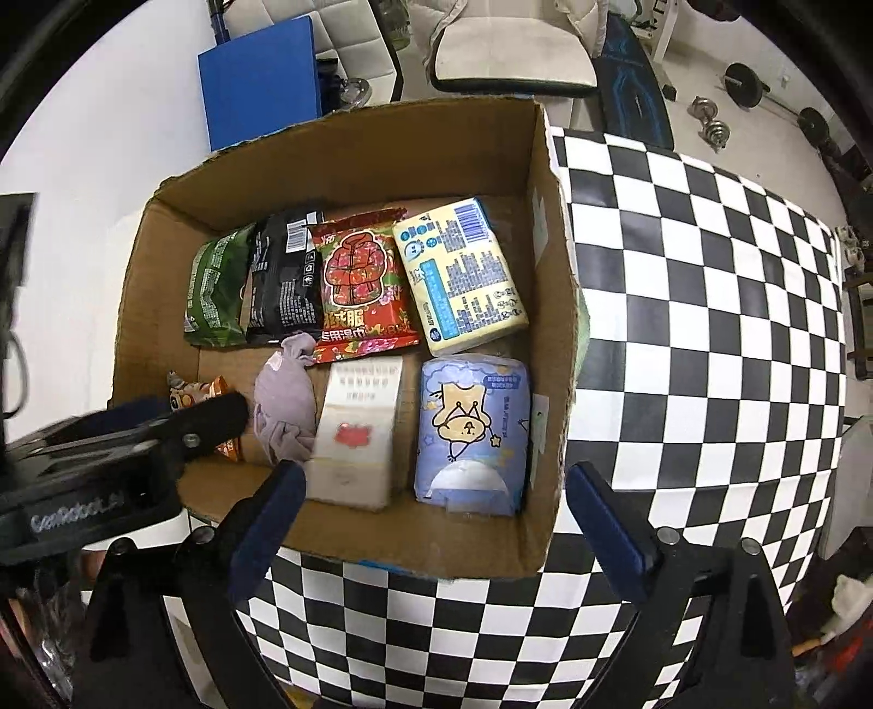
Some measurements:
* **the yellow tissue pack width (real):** 0.061 metres
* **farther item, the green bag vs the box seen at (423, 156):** The green bag
